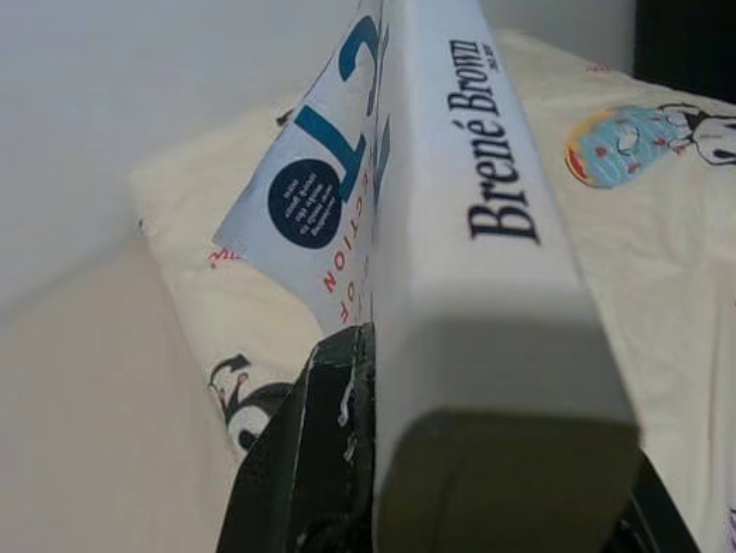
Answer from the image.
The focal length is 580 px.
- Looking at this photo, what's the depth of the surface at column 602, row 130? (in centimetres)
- about 63.6cm
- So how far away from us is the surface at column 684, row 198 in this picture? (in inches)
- about 20.7in
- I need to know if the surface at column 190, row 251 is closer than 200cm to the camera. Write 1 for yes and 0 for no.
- 1
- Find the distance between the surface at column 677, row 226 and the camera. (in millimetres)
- about 505mm
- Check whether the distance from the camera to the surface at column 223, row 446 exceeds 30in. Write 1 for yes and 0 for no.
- 0
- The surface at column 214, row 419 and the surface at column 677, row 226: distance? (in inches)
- about 17.9in
